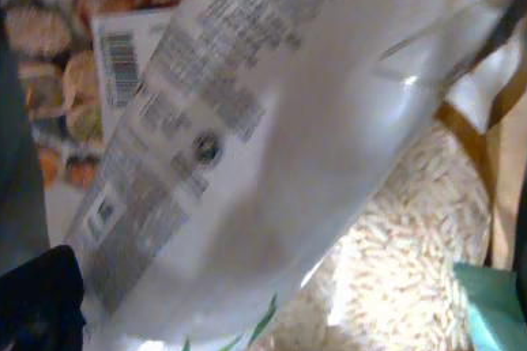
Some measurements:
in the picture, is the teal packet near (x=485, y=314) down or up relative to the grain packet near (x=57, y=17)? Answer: down
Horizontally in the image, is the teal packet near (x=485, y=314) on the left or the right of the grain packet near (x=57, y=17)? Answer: right
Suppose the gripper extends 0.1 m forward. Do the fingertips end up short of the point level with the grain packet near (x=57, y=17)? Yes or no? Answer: no
